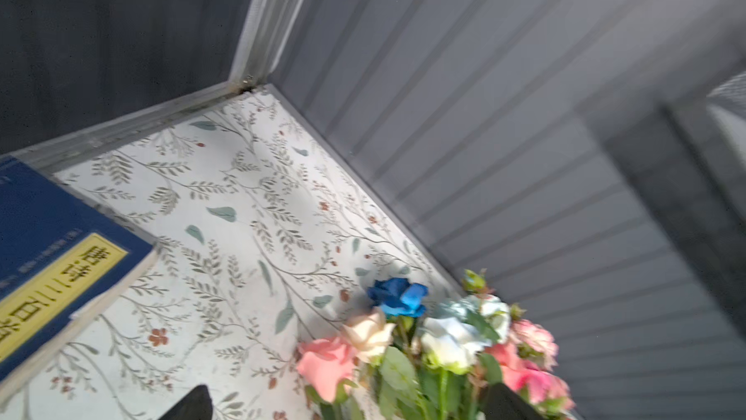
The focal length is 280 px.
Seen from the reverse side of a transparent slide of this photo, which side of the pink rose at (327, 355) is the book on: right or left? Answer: Right
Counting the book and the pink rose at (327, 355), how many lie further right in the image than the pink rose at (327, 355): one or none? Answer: None
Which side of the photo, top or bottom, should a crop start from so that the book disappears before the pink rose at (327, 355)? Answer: Top
